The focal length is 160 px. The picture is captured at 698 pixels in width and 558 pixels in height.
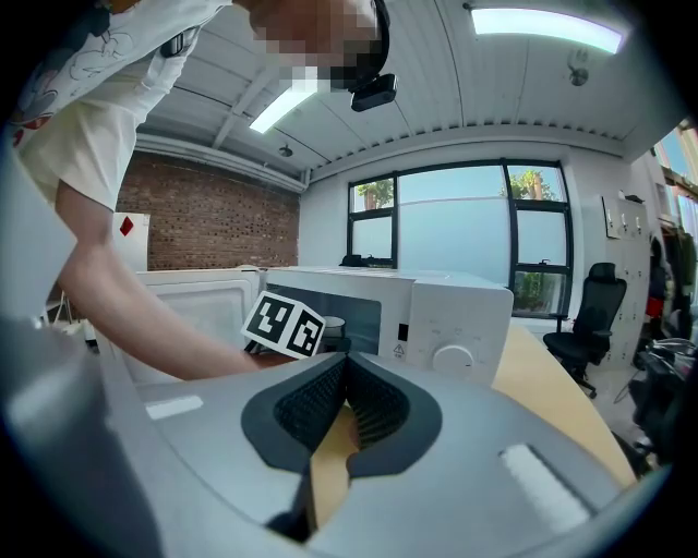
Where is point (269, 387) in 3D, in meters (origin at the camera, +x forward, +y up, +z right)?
(0.062, -0.050, -0.036)

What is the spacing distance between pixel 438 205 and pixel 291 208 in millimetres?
2669

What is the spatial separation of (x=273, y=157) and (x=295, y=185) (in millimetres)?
674

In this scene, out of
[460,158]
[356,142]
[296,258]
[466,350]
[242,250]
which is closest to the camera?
[466,350]

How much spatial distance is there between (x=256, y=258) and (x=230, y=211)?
91.9 centimetres

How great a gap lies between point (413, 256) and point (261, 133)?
9.059 ft

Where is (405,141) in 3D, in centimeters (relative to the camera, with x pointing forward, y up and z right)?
(184.9, 190.4, 77.5)

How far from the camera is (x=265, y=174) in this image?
2.40 metres

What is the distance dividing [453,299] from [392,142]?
8.893ft

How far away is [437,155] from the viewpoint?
182.3cm

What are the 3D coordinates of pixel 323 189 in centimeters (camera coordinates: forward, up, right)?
(276.4, 160.5, -47.6)

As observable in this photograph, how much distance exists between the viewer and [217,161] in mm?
1782

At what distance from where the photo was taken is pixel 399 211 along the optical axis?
2.28 m

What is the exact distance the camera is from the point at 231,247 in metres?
2.35

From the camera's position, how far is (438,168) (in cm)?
191.4

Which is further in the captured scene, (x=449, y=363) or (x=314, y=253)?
(x=314, y=253)

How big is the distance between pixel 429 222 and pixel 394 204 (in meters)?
0.58

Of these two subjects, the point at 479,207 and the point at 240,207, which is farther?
the point at 240,207

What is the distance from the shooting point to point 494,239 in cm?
168.6

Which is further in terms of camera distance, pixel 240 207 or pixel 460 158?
pixel 240 207

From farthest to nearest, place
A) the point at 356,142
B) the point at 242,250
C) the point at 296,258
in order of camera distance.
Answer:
1. the point at 296,258
2. the point at 242,250
3. the point at 356,142

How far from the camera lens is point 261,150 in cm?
201.6

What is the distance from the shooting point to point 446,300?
6.37 inches
